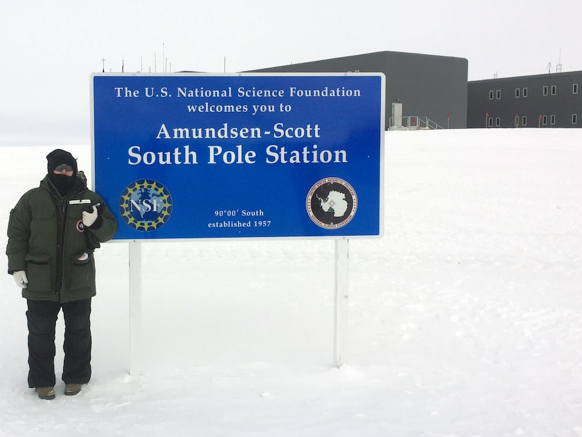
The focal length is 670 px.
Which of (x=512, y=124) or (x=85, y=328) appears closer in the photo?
(x=85, y=328)

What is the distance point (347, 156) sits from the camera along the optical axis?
5670mm

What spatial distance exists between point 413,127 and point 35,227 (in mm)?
43087

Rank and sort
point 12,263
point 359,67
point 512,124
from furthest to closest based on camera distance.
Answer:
point 512,124 > point 359,67 > point 12,263

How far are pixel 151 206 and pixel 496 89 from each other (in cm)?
5556

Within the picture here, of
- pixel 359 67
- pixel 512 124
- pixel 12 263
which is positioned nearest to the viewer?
pixel 12 263

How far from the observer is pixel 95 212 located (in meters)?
5.05

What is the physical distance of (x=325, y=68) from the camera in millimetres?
48388

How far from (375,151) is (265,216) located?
107cm

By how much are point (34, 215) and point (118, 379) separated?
1.53m

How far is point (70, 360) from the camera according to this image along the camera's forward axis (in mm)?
5193

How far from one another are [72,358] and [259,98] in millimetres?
2540

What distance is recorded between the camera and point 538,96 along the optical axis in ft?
175

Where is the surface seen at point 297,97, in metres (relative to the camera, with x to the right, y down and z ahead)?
(0.06, -1.00, 5.56)

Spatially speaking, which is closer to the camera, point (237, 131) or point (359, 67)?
point (237, 131)

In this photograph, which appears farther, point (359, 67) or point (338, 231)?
point (359, 67)

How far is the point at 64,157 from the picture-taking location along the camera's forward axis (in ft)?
16.4

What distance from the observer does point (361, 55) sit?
45534 mm

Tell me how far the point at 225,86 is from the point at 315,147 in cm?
89

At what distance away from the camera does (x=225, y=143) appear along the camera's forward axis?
5.54m

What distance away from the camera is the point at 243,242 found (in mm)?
12224

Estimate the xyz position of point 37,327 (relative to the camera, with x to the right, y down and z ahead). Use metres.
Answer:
(-1.91, 0.82, 5.03)

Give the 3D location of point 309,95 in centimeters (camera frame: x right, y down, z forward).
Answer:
(15, -102, 558)
